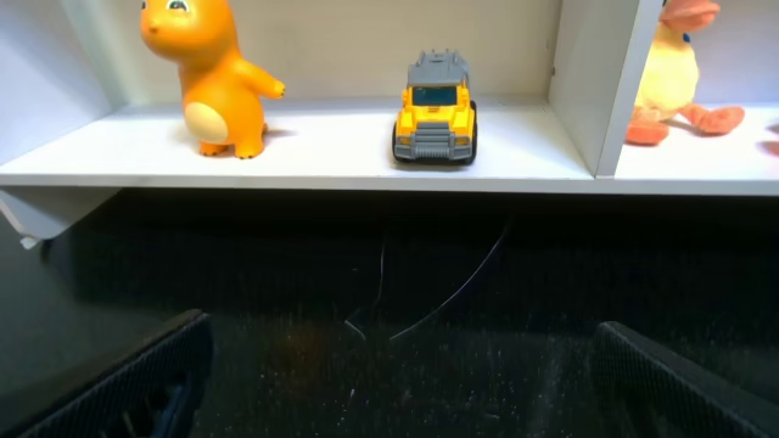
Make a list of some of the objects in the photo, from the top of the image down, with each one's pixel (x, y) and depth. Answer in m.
1. yellow plush duck: [668, 83], 0.316 m
2. orange dinosaur toy: [222, 89], 0.318 m
3. yellow toy truck: [437, 119], 0.281 m

